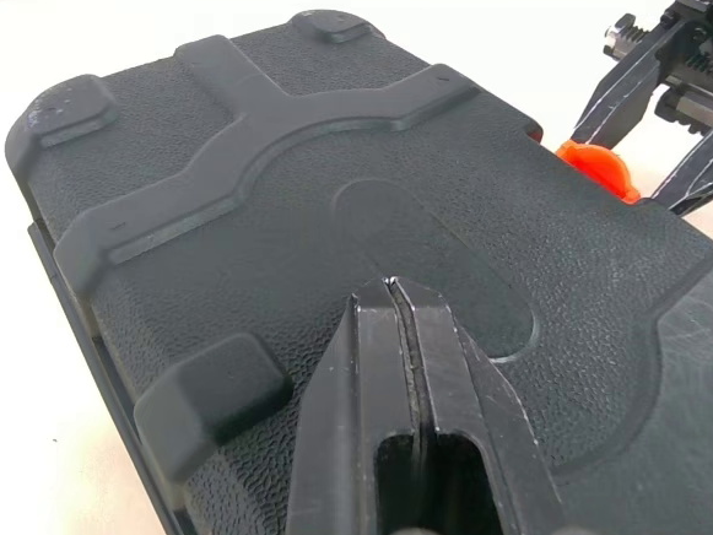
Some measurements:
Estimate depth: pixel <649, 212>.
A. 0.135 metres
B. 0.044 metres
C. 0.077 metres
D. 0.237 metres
A
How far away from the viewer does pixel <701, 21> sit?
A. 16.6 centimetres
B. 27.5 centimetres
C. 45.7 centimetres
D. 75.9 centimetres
A
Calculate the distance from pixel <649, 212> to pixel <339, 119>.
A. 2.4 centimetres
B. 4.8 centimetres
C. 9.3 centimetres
C
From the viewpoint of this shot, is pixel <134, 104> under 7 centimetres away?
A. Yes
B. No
B
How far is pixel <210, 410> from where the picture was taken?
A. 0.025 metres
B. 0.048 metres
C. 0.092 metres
C
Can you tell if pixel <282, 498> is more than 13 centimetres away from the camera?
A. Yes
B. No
B
